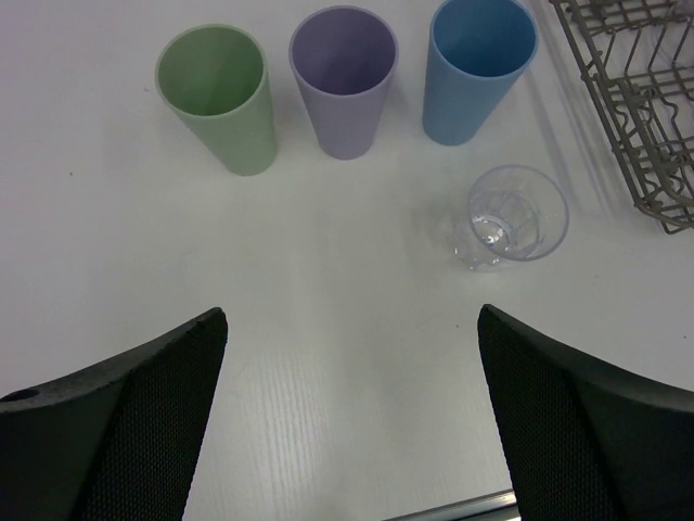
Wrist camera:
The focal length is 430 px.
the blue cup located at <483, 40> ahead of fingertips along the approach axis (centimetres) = 32
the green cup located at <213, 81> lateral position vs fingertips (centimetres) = 13 left
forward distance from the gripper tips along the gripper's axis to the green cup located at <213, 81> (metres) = 0.29
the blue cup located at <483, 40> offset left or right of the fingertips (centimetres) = 12 right
